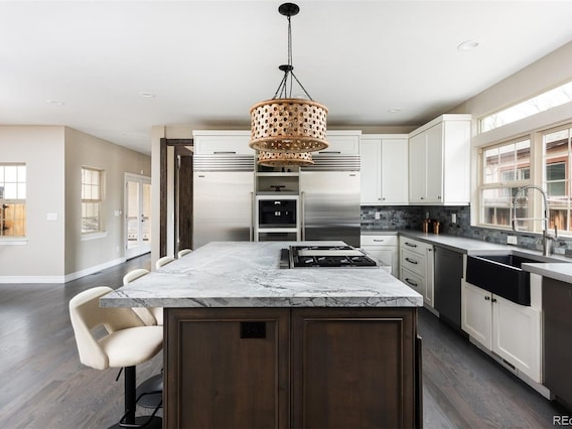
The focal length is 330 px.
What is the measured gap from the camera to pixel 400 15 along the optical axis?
2.24 meters

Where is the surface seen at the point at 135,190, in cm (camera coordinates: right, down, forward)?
(-369, -58, 824)

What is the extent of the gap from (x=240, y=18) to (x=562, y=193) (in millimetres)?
2927

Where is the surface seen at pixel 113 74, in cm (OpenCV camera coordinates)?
(-170, -138, 330)

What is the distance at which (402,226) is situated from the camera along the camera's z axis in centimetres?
530

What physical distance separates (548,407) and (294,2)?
3069 mm

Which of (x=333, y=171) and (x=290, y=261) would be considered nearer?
(x=290, y=261)

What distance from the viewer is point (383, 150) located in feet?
16.1

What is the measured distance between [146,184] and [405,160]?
6.66 metres

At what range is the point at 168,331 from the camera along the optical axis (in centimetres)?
144

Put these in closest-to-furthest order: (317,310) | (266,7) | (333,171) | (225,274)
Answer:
(317,310)
(225,274)
(266,7)
(333,171)

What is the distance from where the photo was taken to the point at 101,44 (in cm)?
269

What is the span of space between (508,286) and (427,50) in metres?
1.98

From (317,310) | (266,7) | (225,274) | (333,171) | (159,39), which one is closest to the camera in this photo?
(317,310)

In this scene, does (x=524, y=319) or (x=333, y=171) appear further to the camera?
(x=333, y=171)

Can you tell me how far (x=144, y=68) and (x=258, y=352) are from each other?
290 cm

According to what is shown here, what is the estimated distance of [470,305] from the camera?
2.94m

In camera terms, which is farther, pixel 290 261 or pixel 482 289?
pixel 482 289

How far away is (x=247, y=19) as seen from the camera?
2320mm

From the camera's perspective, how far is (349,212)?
4.65 meters

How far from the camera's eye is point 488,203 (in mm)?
3748

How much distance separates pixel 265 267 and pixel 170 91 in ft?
8.99

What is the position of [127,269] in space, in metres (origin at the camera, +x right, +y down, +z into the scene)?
(-3.22, 1.12, 6.81)
